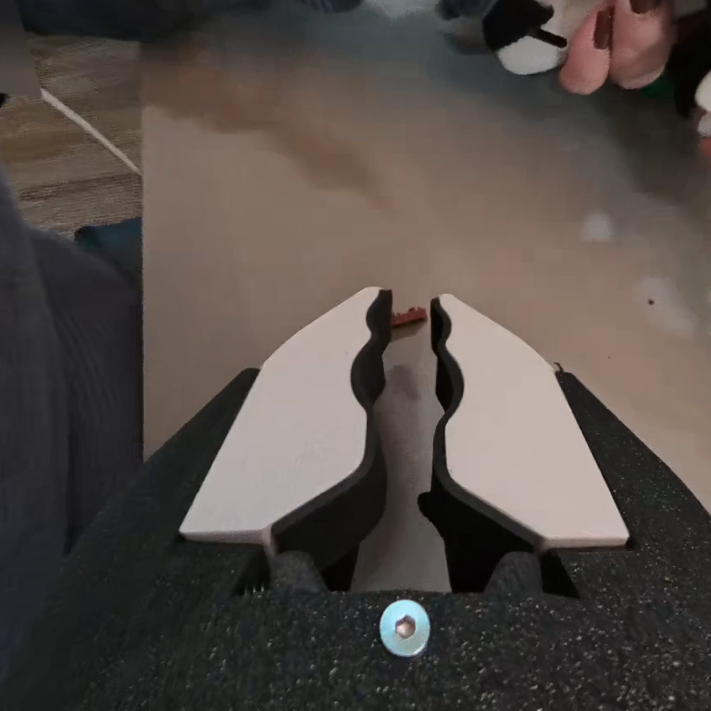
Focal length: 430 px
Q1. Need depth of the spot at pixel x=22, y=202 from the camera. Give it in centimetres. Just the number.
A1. 106.6

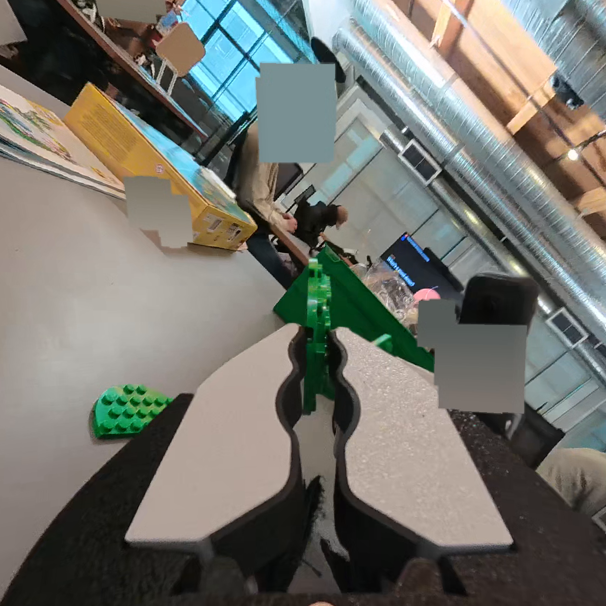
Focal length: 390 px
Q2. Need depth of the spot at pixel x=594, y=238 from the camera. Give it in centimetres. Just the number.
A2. 443.9

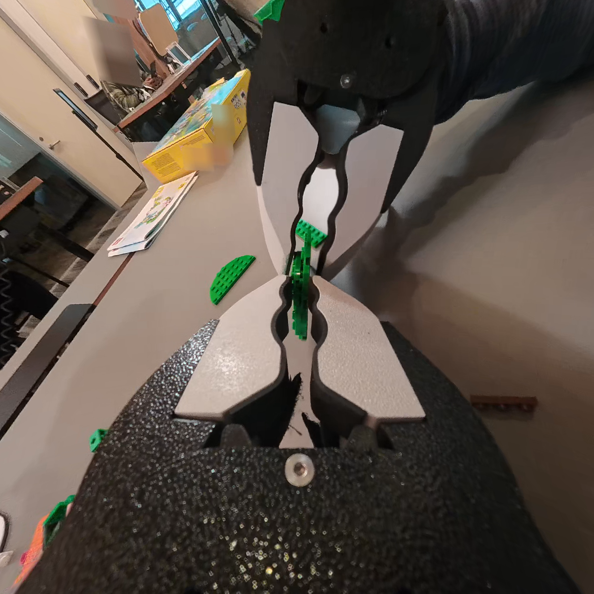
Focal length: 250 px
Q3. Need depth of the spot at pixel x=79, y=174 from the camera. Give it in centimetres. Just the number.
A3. 313.8

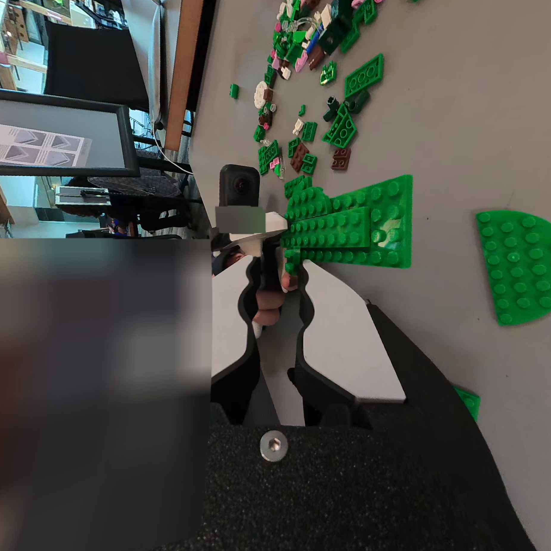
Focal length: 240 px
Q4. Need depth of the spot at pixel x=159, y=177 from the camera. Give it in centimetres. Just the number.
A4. 177.3

